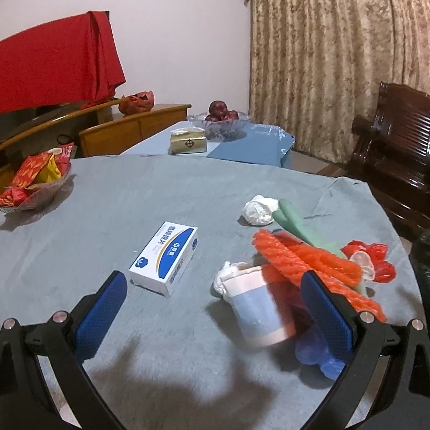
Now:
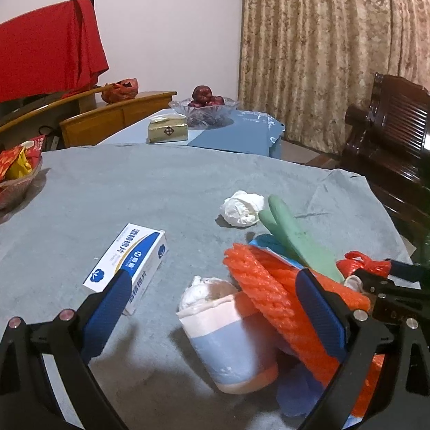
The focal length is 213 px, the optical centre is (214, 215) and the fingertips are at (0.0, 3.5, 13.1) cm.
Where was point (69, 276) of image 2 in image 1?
[109, 266]
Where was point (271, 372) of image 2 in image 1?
[290, 328]
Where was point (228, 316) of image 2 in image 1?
[257, 281]
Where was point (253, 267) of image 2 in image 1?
[275, 243]
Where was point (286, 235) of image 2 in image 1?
[296, 227]
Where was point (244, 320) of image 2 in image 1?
[269, 285]
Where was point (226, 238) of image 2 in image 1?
[247, 234]
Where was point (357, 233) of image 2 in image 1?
[357, 230]
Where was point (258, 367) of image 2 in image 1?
[280, 322]
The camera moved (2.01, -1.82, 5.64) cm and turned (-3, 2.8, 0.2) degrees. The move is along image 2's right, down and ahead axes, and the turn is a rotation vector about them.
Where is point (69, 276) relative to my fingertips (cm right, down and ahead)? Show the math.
Same point in image 1: (109, 266)
Lens distortion: too large to triangulate
Depth by eye ~ 22.2 cm
Right of the camera ~ -19.0 cm
Down from the camera ~ 7.9 cm
From the fingertips = (right, down, depth) - fingertips = (-19.0, 7.9, 22.2) - (0.0, 3.5, 13.1) = (-19.0, 4.4, 9.1) cm
Would the fingertips close on that exact spot? no
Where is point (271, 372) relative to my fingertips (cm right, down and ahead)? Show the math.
Same point in image 1: (290, 328)
Lens distortion: too large to triangulate
Depth by eye ~ 11.4 cm
Right of the camera ~ 4.0 cm
Down from the camera ~ 10.9 cm
From the fingertips = (right, down, depth) - fingertips = (4.0, 10.9, 11.4) - (0.0, 3.5, 13.1) = (4.0, 7.4, -1.7) cm
Would the fingertips close on that exact spot? no
